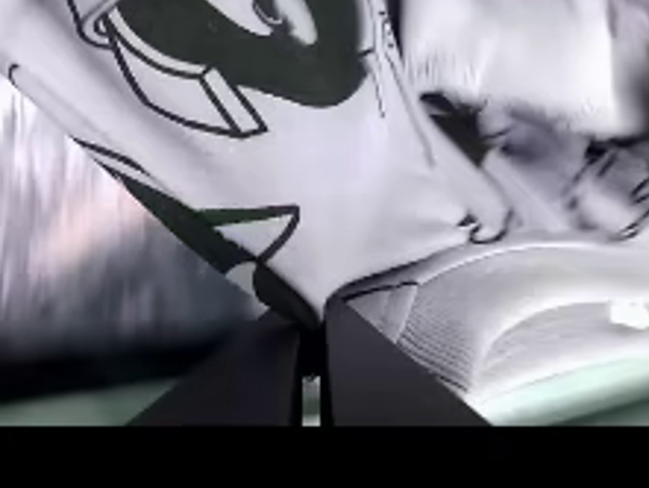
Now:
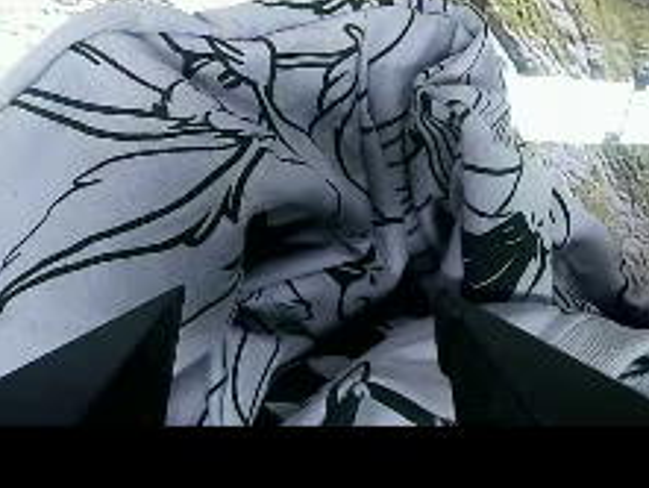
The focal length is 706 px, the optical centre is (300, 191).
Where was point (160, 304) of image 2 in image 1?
on the gripper
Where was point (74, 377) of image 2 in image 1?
on the gripper
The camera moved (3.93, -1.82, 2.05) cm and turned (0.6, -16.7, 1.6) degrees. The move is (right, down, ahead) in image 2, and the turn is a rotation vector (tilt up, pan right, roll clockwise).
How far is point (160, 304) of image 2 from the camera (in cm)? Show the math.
In image 1: it moves with the camera, so can't triangulate
Depth by eye ~ 14.7 cm
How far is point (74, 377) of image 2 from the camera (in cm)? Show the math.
In image 1: it moves with the camera, so can't triangulate
Depth by eye ~ 10.9 cm
